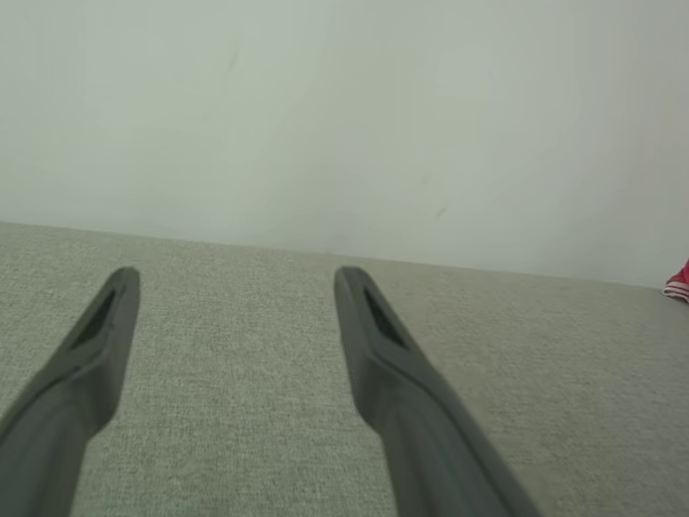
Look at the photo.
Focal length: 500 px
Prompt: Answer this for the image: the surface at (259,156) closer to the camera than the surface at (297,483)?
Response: no

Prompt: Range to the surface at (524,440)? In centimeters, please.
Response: 24.5

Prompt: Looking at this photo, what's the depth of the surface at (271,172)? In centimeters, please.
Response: 51.4

